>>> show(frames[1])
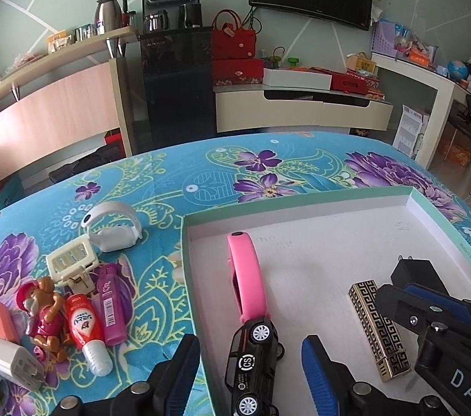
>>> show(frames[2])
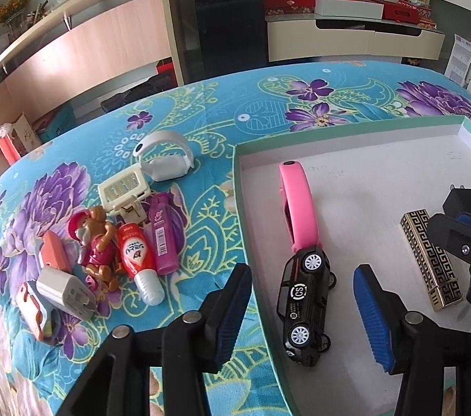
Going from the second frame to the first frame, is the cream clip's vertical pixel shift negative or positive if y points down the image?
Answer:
positive
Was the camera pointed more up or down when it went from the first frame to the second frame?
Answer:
down
